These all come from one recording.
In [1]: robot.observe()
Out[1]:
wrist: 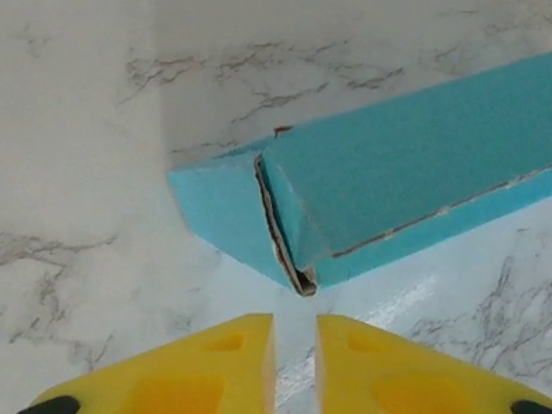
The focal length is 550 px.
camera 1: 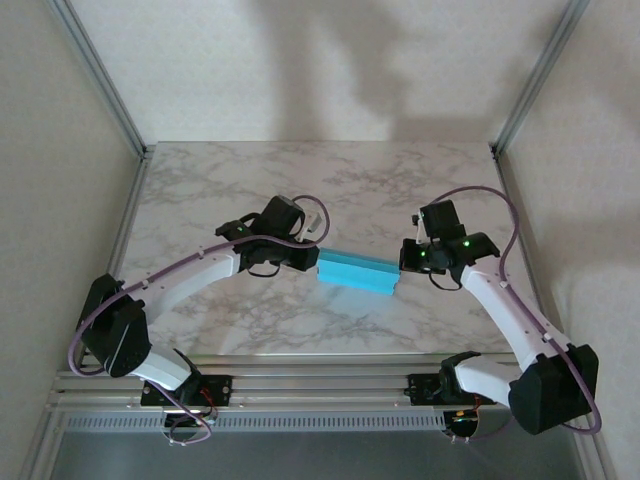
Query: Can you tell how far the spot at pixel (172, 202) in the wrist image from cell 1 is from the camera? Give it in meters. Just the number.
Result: 0.226
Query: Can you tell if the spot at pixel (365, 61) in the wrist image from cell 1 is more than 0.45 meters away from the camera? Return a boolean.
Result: false
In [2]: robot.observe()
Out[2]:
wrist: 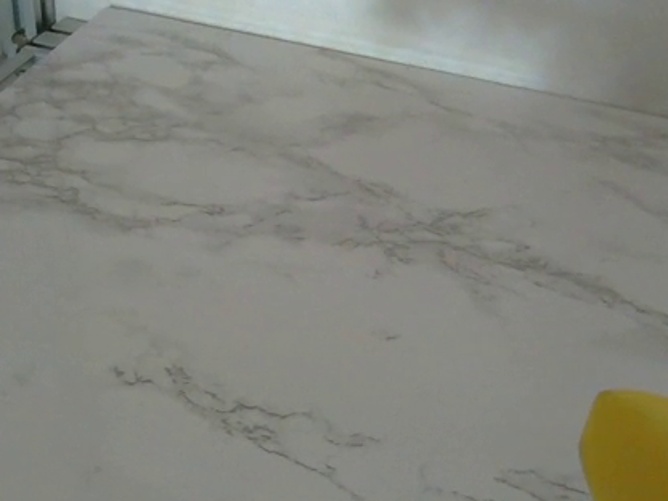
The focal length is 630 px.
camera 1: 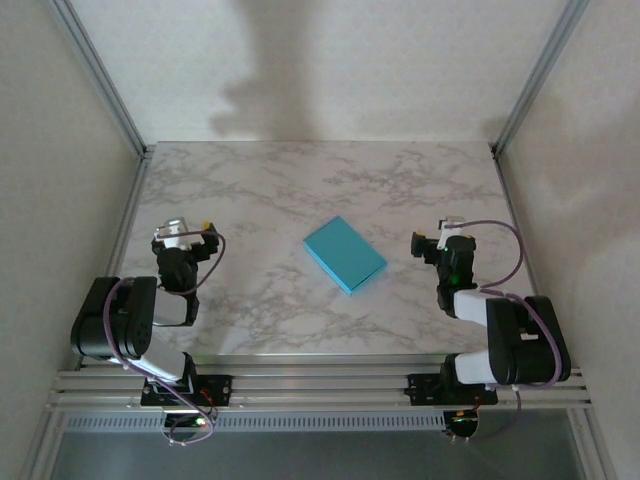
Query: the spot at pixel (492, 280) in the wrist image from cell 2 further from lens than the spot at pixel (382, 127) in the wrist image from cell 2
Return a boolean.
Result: false
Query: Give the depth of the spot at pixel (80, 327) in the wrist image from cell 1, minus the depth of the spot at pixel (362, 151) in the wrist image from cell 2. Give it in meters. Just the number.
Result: -0.154
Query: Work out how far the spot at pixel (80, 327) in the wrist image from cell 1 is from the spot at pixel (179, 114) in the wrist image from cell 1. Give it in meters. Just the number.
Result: 0.092
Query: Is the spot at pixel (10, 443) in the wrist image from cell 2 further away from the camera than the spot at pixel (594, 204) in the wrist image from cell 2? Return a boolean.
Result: false
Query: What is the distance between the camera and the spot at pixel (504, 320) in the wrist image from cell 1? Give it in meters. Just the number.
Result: 0.276
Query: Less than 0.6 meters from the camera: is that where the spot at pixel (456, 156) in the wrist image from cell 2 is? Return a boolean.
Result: true
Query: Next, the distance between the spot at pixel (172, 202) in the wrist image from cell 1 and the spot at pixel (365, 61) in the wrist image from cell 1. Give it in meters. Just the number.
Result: 0.108
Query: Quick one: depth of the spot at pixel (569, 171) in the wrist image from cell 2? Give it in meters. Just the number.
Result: 0.397
